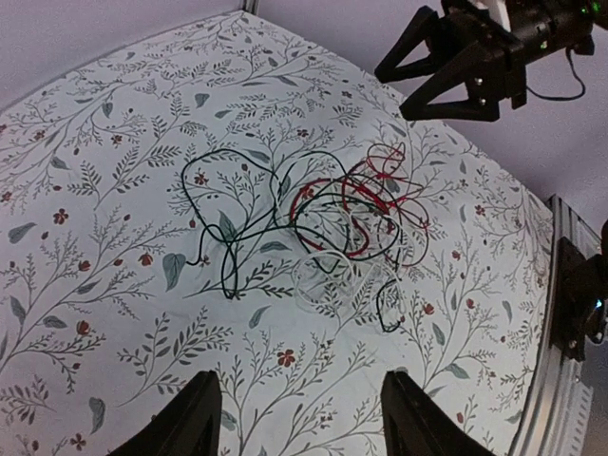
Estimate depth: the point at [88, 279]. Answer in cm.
22.2 centimeters
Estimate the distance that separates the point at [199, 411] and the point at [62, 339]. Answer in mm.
201 millimeters
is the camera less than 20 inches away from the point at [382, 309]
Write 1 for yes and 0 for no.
1
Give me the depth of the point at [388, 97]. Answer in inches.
18.6 inches
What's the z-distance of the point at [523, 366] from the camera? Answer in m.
0.269 meters
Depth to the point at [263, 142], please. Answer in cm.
34.9 centimeters
